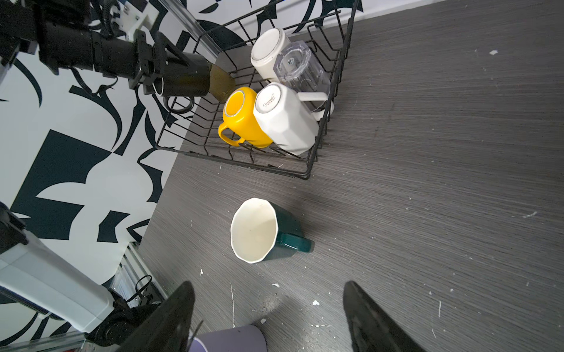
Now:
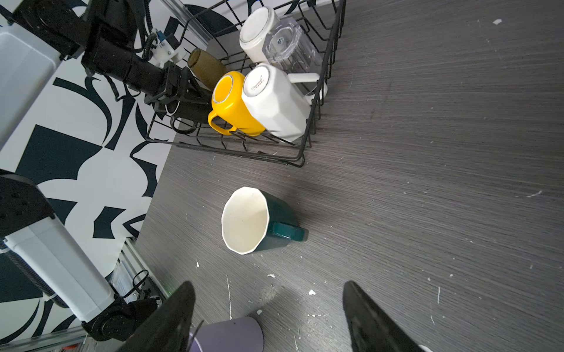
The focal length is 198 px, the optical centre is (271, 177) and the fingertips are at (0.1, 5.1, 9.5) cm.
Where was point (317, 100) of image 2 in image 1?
[326, 118]
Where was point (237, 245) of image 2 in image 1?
[245, 254]
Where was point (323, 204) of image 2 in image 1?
[328, 216]
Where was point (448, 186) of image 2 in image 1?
[449, 203]
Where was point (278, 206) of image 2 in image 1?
[285, 217]
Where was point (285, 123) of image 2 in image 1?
[294, 138]
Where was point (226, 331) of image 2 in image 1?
[230, 339]
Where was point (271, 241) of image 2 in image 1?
[277, 251]
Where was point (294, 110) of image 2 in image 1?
[303, 126]
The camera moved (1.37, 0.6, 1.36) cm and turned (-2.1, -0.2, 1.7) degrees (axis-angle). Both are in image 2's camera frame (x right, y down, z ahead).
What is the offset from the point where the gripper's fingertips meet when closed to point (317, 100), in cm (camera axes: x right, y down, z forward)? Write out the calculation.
Same point in image 1: (326, 118)
Lens distortion: small
Without the rotation = (326, 118) rotated by (2.1, 0.2, -1.7) degrees = (325, 108)
Disparity in x = 325 - 317 = 8 px, too small to triangulate
Estimated depth ≈ 29.7 cm
Right of the camera ≈ 7.0 cm
Down from the camera ≈ -10.8 cm
Offset = (right, down, depth) - fingertips = (7.0, -10.8, 29.7) - (0.1, 5.1, 9.5) = (6.9, -15.9, 20.2) cm
If I closed now, would that point be between the fingertips? no
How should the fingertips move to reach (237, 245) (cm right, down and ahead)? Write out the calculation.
Same point in image 1: (245, 254)
Lens distortion: small
Without the rotation = (245, 254) rotated by (2.1, 0.2, -1.7) degrees = (248, 246)
Disparity in x = 248 - 237 = 11 px
Pixels from centre = 248 - 271 = -23 px
Depth = (focal length * move right - pixels from centre * move ahead) / disparity = (198 * 1.37 - (-23) * 1.36) / 11 = (271.26 - (-31.28)) / 11 = 302.54 / 11 = 27.5 cm
Right of the camera ≈ -4.7 cm
Down from the camera ≈ 8.8 cm
Offset = (right, down, depth) - fingertips = (-4.7, 8.8, 27.5) - (0.1, 5.1, 9.5) = (-4.8, 3.7, 18.0) cm
If I closed now, would that point be between the fingertips? no
